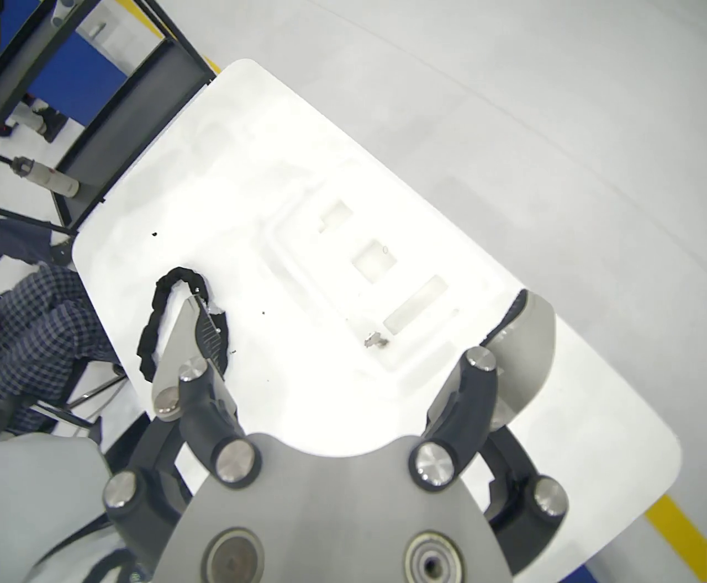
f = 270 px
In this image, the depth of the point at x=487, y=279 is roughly 12.6 in.
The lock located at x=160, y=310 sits 18.3 in from the camera.
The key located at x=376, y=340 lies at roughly 13.7 in from the camera.
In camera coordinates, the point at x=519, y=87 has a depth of 38.9 in.
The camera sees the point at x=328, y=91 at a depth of 47.7 in.
